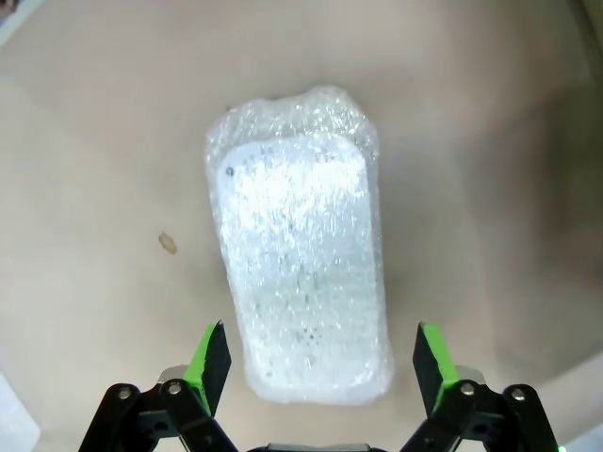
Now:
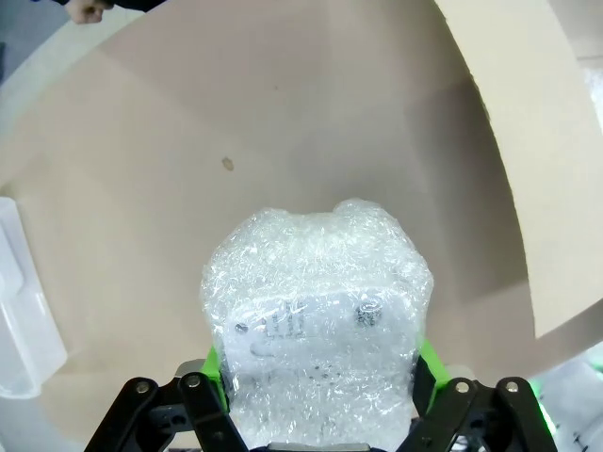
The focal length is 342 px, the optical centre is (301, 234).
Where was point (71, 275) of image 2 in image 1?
[17, 354]
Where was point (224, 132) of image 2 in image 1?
[155, 190]
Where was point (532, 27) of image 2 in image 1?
out of view
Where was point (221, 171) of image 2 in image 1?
[160, 253]
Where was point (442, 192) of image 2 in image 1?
[500, 277]
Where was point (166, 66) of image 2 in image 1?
[63, 84]
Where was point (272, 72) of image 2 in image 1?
[223, 81]
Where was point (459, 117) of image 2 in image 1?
[536, 160]
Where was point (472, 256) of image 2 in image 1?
[525, 352]
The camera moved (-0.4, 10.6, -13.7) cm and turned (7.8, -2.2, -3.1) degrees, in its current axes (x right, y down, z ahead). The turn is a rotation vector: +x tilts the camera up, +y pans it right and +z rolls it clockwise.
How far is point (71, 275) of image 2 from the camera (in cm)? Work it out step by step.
Same point in image 1: (17, 354)
Lens distortion: too large to triangulate
Depth by eye ≈ 41.9 cm
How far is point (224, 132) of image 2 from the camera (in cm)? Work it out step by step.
Same point in image 1: (155, 190)
Lens distortion: too large to triangulate
Depth by eye ≈ 35.4 cm
